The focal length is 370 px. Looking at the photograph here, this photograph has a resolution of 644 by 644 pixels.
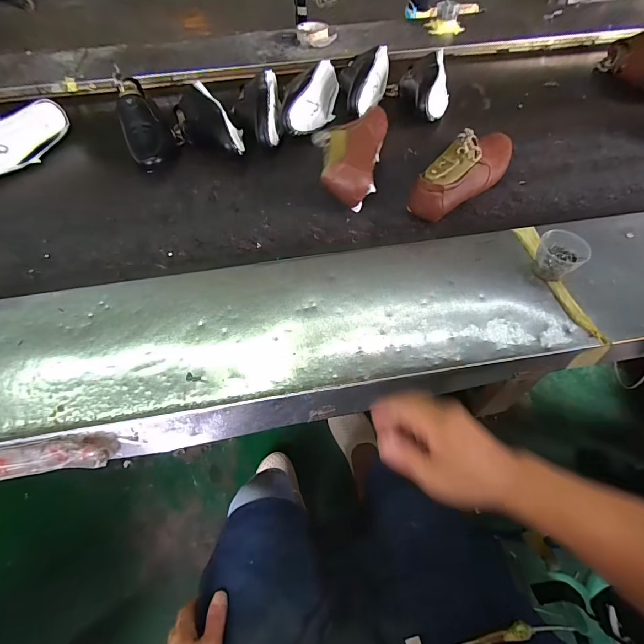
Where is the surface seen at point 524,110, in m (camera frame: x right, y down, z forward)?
(0.491, -0.513, 0.893)

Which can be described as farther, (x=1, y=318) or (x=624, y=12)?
(x=624, y=12)

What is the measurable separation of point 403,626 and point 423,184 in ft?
2.07

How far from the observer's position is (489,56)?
1054 millimetres

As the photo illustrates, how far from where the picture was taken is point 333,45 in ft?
3.41

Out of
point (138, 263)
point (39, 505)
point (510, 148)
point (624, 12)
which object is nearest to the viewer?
point (138, 263)

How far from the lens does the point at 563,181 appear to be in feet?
2.40

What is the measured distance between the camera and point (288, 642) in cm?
43.1

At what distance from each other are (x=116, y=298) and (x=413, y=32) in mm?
1085

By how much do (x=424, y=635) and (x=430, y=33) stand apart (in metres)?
1.37

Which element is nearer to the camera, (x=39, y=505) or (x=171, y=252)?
(x=171, y=252)

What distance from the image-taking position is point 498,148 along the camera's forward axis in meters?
0.71

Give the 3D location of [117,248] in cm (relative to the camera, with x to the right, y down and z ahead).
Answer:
(-36.2, -12.9, 65.2)

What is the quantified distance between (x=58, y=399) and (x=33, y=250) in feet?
1.12

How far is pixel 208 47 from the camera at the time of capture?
1.05 metres

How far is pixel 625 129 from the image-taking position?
2.664 feet

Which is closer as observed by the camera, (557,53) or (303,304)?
(303,304)

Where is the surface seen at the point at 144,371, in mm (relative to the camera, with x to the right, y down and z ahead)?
(-228, 63, 473)

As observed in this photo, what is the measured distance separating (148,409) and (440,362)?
0.37 m

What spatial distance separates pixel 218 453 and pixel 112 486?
312mm

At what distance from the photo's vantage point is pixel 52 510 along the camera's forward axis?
1029mm

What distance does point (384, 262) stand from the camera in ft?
1.82

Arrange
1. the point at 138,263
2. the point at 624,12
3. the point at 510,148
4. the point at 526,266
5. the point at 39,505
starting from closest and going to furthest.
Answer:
the point at 526,266
the point at 138,263
the point at 510,148
the point at 39,505
the point at 624,12
